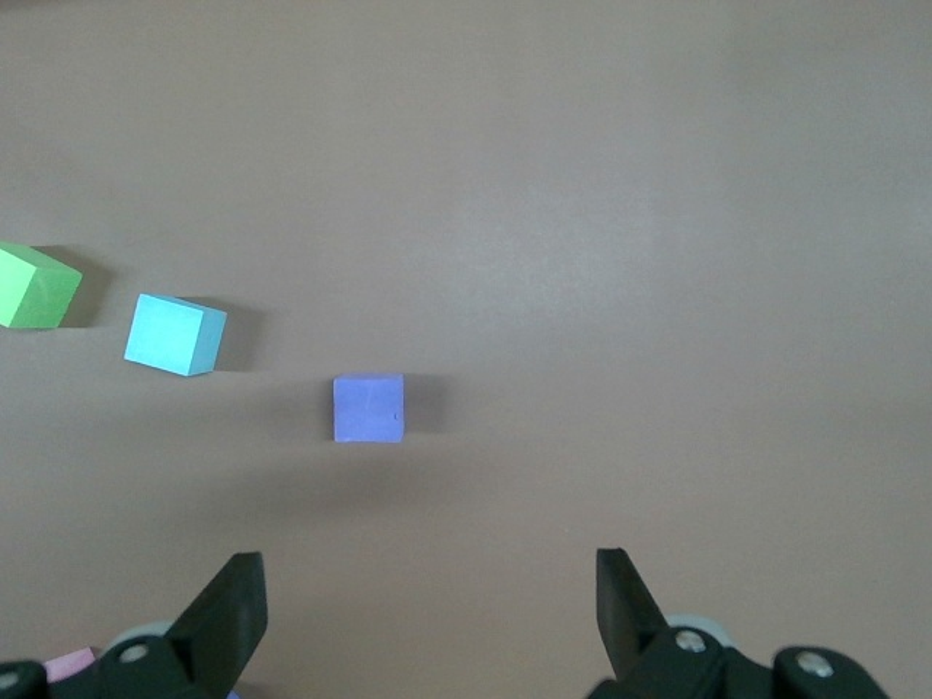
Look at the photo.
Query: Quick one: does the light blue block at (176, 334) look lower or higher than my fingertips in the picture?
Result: higher
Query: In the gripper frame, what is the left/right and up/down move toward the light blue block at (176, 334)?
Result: 0.248 m left; 0.036 m up
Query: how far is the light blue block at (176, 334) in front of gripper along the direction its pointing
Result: 0.347 m
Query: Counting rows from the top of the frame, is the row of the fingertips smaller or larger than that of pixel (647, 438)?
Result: larger
